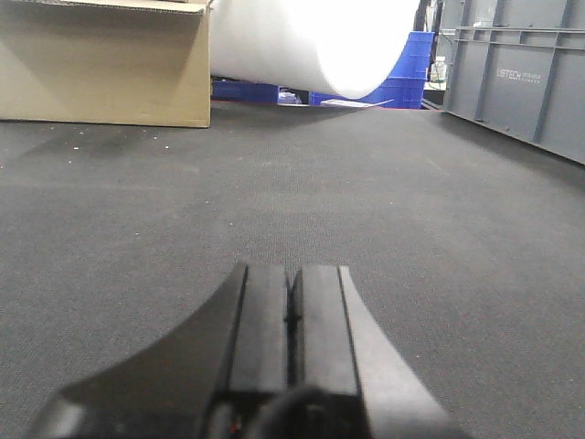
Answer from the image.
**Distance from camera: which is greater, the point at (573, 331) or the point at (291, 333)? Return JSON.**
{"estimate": "point at (573, 331)"}

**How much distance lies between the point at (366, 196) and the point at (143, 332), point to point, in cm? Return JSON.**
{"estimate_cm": 37.9}

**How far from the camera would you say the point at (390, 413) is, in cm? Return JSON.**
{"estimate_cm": 6.3}

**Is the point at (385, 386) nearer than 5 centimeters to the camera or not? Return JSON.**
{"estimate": false}

